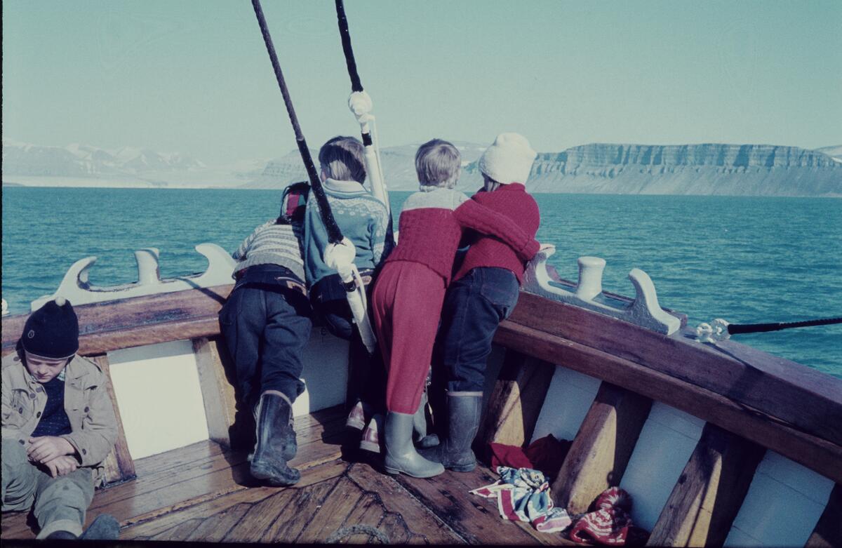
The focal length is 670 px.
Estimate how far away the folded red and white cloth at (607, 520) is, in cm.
273.3
